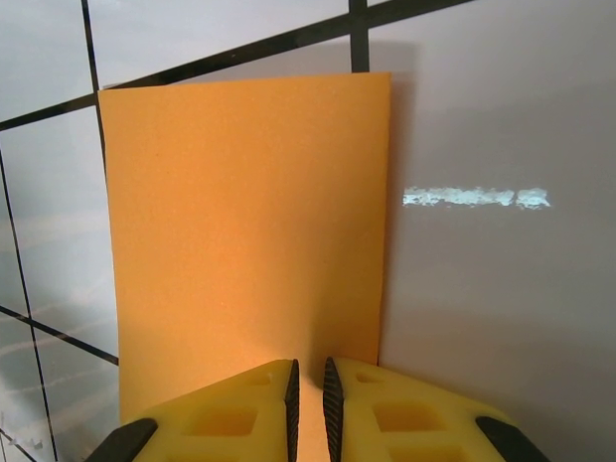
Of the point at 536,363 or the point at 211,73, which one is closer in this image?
the point at 536,363

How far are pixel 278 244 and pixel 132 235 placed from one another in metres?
0.063

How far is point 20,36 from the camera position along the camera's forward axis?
0.517 ft

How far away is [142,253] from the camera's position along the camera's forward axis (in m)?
0.129

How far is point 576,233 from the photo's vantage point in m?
0.061

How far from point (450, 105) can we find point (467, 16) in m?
0.014

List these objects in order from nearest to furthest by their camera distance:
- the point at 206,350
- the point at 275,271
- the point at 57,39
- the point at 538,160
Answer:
1. the point at 538,160
2. the point at 275,271
3. the point at 206,350
4. the point at 57,39

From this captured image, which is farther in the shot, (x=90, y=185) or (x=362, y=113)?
(x=90, y=185)

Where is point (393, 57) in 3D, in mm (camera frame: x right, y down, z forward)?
(16, -32, 73)

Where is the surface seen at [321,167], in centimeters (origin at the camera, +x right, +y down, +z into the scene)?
(0.3, -1.4, 8.4)

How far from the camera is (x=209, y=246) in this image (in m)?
0.109

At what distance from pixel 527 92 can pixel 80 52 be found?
14.0 centimetres

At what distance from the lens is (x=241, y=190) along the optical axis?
9.8 cm

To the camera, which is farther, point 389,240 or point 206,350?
point 206,350

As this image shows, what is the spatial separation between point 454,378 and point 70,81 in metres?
0.156

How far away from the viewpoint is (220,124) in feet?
0.323

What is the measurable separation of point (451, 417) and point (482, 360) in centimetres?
1.5

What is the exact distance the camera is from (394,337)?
3.25 inches

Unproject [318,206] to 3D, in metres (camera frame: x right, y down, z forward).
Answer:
(0.002, -0.005, 0.086)

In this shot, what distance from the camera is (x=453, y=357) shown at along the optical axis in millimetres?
76

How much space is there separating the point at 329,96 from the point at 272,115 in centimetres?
1.5

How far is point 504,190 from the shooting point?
6.6 cm

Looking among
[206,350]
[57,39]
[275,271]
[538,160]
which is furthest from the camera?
[57,39]
